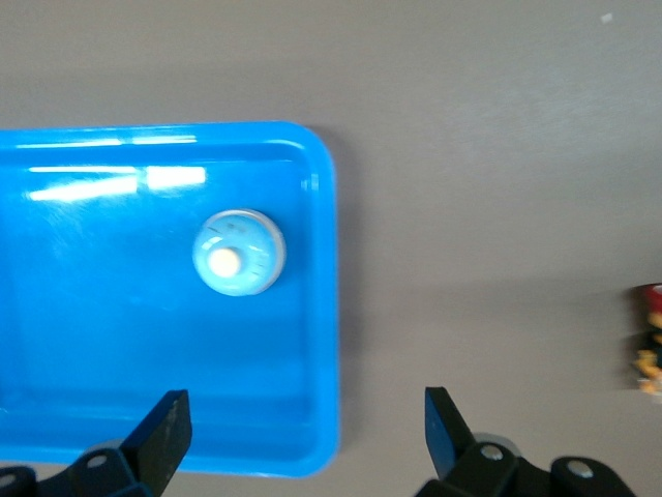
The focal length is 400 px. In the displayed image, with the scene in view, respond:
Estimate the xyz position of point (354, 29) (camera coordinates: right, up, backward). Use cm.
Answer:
(1.4, 15.1, -27.2)

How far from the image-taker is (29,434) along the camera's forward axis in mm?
337

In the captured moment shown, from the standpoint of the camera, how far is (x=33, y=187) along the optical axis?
1.021 feet

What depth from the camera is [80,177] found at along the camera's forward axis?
0.306m

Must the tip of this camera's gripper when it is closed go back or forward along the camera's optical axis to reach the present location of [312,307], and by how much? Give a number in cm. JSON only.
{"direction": "forward", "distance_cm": 11.9}

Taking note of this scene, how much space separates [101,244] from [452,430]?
0.300m

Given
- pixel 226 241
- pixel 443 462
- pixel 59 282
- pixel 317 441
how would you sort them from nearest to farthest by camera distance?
pixel 443 462 → pixel 226 241 → pixel 317 441 → pixel 59 282

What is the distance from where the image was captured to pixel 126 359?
1.089ft

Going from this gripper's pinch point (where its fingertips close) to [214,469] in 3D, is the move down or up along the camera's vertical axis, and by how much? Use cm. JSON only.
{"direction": "down", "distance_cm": 11.3}

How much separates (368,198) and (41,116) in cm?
25.8

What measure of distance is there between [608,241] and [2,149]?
16.93 inches

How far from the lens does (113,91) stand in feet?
0.968

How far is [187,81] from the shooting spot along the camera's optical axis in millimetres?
289

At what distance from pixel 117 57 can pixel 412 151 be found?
0.740 feet

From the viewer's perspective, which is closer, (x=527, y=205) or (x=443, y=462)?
(x=443, y=462)

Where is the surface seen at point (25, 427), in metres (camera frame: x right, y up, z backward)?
(-0.266, -0.153, -0.342)

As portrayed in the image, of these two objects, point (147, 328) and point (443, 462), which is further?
point (147, 328)

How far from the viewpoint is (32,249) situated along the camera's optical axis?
1.053 ft

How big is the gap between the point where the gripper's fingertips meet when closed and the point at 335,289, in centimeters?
11.6

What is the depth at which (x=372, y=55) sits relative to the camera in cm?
27.4

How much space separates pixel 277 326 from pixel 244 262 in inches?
2.80

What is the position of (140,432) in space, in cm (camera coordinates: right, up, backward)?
(-5.8, -5.4, -11.8)

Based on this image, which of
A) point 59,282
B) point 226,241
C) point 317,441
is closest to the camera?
point 226,241

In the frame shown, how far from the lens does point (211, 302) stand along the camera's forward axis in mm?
315

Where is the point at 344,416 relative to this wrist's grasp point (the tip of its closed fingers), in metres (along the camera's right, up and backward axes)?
(0.020, -0.076, -0.163)

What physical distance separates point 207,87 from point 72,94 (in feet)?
0.346
